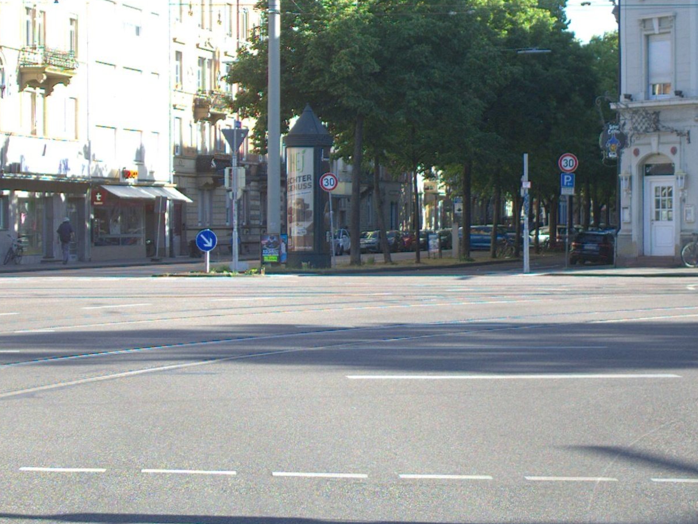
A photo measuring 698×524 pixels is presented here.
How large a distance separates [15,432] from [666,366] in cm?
796

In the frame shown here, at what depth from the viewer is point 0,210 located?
3002 inches

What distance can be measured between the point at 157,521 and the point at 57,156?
7110 cm

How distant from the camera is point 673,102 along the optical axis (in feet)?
193

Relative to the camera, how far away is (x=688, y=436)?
42.9 feet

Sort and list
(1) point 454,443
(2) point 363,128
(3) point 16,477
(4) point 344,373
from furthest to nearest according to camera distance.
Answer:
1. (2) point 363,128
2. (4) point 344,373
3. (1) point 454,443
4. (3) point 16,477

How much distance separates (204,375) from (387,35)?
4992 cm

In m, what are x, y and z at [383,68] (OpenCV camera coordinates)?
(1.18, -6.54, 66.90)

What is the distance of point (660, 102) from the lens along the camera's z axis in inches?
2327

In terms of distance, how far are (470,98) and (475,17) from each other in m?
2.82

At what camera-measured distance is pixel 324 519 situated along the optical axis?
374 inches

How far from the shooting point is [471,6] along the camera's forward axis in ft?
227

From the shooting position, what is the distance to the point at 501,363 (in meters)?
18.8

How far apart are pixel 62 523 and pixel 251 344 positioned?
1154cm

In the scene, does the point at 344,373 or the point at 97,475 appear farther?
the point at 344,373

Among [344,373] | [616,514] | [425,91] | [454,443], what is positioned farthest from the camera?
[425,91]

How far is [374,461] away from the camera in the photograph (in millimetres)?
11485

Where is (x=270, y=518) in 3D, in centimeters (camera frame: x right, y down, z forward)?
(-38, 122, 944)

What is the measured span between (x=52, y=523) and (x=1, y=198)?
224 feet

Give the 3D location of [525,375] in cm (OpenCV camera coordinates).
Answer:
(156, 99, 1740)

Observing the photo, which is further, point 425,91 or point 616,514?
point 425,91

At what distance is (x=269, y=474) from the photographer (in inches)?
433
